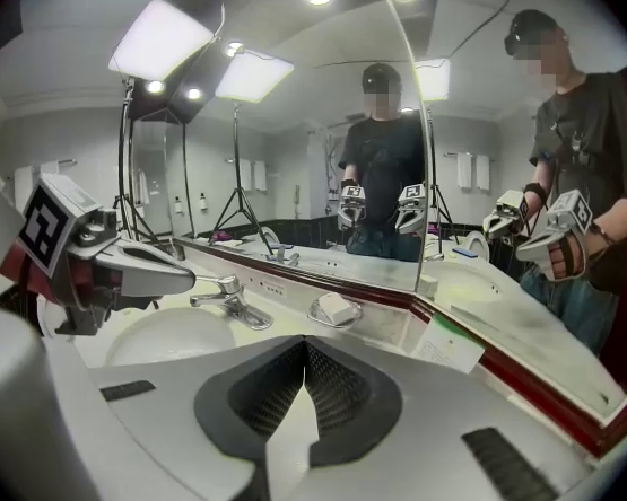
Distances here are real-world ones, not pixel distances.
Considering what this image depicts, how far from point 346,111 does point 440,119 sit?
1.106m

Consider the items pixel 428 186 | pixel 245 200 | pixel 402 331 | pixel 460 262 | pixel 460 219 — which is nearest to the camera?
pixel 428 186

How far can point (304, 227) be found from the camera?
2199 mm

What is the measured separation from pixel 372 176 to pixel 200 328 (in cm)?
94.6

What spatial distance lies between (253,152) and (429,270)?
216.1 cm

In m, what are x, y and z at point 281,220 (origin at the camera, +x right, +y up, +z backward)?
(-0.437, 0.414, -2.295)

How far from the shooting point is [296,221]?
7.261 ft

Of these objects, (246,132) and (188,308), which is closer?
(188,308)

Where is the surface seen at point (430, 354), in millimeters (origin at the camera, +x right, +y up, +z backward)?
(175, -155, -200)

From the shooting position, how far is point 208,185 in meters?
1.464

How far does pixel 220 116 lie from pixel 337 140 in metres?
1.607

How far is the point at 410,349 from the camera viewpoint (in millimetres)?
284

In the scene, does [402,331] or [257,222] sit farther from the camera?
[257,222]

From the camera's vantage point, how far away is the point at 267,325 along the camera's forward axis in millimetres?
411

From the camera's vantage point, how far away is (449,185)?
151.7 centimetres

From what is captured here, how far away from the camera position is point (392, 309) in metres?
0.309

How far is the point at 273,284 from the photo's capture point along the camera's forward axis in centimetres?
49.3

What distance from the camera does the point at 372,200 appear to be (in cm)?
83.2

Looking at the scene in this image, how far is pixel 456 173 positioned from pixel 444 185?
20.7 centimetres

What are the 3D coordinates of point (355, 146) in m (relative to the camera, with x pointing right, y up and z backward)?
(0.226, 0.557, -0.807)

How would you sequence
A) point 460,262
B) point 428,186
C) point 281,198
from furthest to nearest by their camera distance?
point 281,198 > point 460,262 > point 428,186

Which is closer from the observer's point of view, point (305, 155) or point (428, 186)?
point (428, 186)

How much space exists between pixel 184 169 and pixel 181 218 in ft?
1.527
